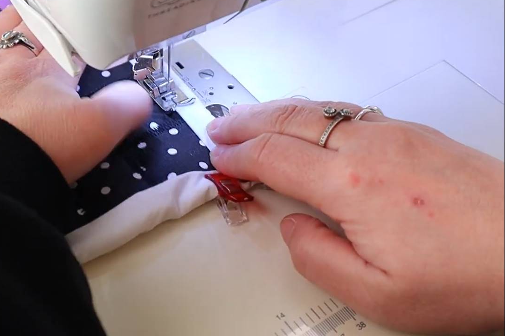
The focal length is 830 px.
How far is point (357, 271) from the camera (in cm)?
32.9
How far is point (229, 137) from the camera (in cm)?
38.2
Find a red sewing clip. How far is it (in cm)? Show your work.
Location: (230, 198)
Edge pixels: (219, 173), (241, 223)
Span in pixels = √((241 - 219)² + (223 - 173)²) = 55 px
True span ≈ 2.5 cm
Depth = focal length × true span / span in pixels = 830 × 2.5 / 55 = 37.7 cm
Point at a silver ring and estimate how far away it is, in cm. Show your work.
Location: (334, 122)
Edge pixels: (319, 145), (342, 109)
Span in pixels = √((342 - 319)² + (145 - 109)²) = 43 px
True span ≈ 1.9 cm
Depth = focal length × true span / span in pixels = 830 × 1.9 / 43 = 36.7 cm
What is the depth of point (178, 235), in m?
0.37
